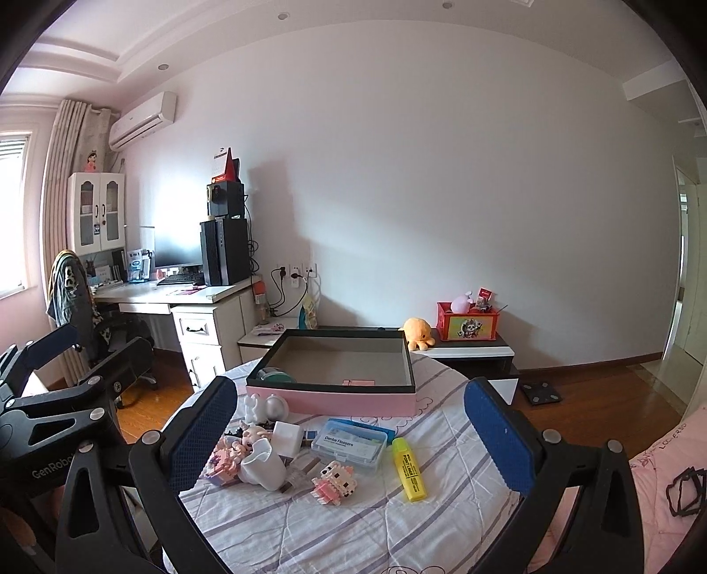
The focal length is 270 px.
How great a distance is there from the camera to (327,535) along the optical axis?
20.2 centimetres

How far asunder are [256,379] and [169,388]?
1678 millimetres

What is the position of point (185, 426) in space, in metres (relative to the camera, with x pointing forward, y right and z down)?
(0.069, -0.052, 0.040)

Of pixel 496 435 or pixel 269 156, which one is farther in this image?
pixel 269 156

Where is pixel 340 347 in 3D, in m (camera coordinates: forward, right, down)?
(0.629, -0.020, 0.105)

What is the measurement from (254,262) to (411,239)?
0.978 meters

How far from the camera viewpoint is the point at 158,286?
5.018ft

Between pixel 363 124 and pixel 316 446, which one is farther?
pixel 363 124

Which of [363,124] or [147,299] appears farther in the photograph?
[363,124]

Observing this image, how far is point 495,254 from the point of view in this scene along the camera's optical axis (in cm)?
144.1

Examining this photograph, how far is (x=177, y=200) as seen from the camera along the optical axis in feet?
5.353

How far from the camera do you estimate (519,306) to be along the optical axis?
4.877 ft

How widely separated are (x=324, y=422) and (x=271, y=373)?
123mm

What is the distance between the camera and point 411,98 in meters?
1.279

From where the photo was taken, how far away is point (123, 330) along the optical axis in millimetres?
1419

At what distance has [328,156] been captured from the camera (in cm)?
144.3

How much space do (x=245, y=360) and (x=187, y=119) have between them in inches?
73.15

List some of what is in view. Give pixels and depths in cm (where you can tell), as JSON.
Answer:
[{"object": "yellow highlighter pen", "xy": [410, 469], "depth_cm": 28.0}, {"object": "clear floss box", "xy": [349, 446]}, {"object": "pink-walled open box", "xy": [332, 400], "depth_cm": 40.7}, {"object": "cloth-covered bench", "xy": [354, 530], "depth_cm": 20.9}]
